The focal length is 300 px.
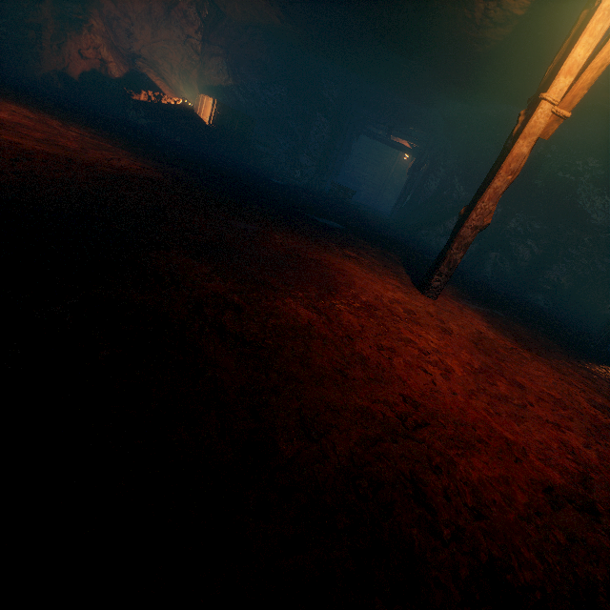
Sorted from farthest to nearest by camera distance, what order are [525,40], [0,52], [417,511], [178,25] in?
[178,25]
[0,52]
[525,40]
[417,511]

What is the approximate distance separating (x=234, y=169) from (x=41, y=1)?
6.87m

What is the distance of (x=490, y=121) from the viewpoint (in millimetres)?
10594

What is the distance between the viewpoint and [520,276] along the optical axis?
10820mm

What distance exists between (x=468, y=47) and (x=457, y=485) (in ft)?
29.4

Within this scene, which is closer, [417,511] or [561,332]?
[417,511]

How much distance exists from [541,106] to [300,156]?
519 inches

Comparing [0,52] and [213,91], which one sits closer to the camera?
[0,52]

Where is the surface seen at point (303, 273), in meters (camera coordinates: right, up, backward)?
(-0.02, 0.35, -3.38)

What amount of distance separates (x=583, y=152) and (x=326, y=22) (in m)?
8.70

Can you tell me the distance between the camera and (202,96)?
506 inches

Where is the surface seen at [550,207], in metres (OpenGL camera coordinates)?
(8.44, 3.36, -10.49)

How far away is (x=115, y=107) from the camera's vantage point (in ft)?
38.2

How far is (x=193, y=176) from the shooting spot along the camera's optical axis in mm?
6258

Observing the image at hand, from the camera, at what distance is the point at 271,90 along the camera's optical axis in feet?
49.2

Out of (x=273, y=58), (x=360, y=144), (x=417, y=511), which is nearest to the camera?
(x=417, y=511)

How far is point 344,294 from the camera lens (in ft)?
10.8

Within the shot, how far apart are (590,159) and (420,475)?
12461 mm

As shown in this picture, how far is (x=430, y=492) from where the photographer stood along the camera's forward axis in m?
1.42

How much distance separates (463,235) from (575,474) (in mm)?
3333

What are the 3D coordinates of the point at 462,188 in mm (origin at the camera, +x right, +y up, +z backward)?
(6921, 5123, -13383)

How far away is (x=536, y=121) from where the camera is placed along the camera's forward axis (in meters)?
3.93

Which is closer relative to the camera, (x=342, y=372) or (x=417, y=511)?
(x=417, y=511)
